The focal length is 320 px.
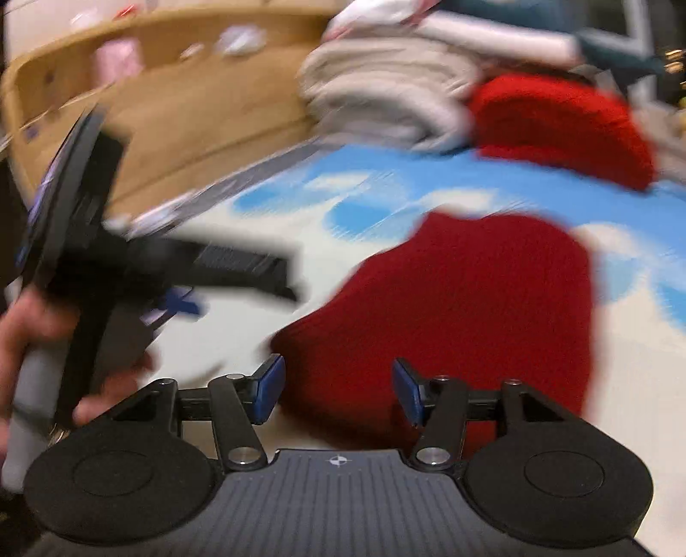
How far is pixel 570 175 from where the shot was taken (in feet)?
2.356

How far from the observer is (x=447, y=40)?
75.3 cm

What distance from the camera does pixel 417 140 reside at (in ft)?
2.952

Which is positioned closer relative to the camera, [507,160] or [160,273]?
[160,273]

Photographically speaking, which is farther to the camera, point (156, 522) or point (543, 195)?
point (543, 195)

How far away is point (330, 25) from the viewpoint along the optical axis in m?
0.993

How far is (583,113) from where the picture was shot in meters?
0.555

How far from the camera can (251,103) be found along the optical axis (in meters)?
0.973

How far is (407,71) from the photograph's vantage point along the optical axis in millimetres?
847

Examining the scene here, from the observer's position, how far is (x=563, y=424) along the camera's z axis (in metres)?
0.059

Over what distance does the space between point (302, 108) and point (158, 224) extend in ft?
2.440

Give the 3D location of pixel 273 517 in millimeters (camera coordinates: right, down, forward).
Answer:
(-10, 37, 42)

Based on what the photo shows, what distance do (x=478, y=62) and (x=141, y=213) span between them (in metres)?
1.115

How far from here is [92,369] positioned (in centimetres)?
13.5

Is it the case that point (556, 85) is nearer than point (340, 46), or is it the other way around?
point (556, 85)

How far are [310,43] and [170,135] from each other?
716mm

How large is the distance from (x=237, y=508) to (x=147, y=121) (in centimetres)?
102.0

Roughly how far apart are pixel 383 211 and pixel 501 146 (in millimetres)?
494

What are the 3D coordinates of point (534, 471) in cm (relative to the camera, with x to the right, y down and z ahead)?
(3.9, 3.6, 4.7)

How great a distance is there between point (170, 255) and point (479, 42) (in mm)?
1051

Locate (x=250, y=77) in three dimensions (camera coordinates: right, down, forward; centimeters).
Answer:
(-30.3, -73.1, 92.9)

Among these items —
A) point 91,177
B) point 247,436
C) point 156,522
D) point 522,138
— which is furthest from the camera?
point 522,138

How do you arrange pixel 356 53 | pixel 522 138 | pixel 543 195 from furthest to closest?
pixel 356 53
pixel 522 138
pixel 543 195
